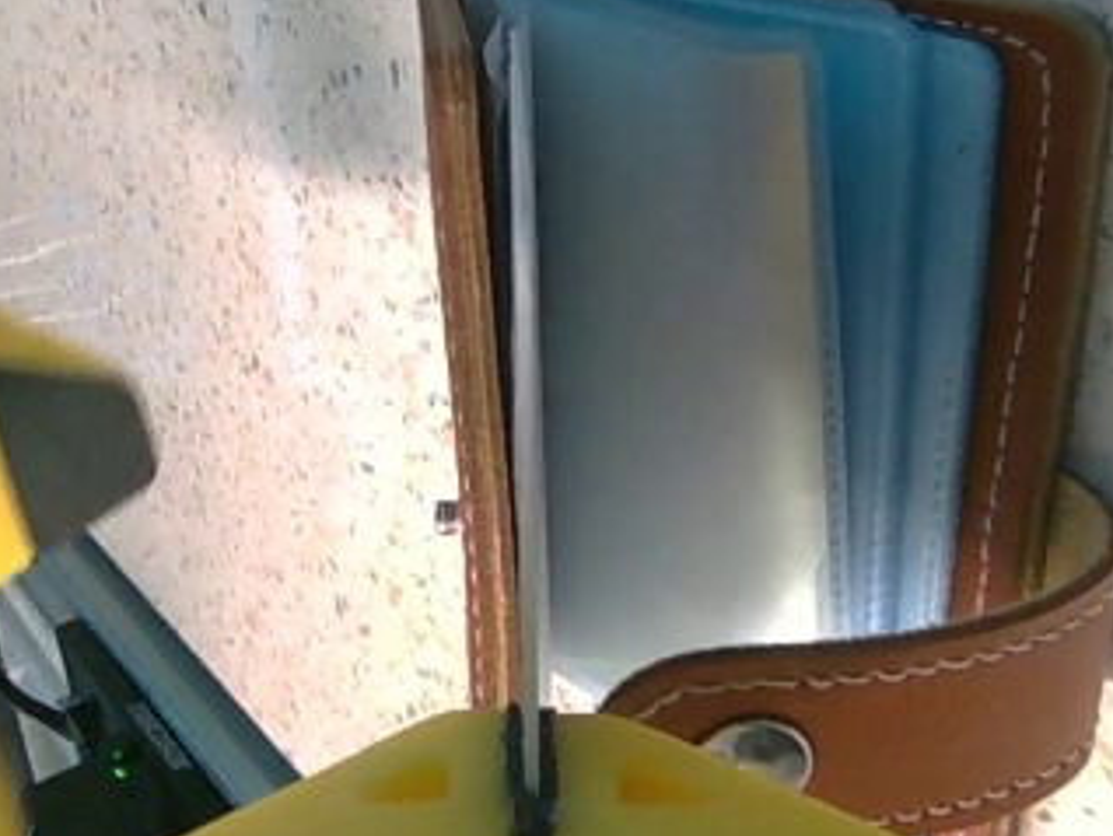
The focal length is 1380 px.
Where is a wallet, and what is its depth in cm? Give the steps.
Pixel: (789, 197)
Endpoints: (452, 406), (1068, 393)
Size in the image = sqrt((1068 - 452)^2 + (406 - 393)^2) = 616 px
Real size: about 5.3 cm
Distance from the camera = focal length * real size / size in the image = 1380 * 5.3 / 616 = 11.9 cm
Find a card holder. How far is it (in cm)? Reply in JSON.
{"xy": [1009, 641], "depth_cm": 10.5}
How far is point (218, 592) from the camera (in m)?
0.363
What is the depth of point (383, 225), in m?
0.223
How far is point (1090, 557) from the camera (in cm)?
11.5
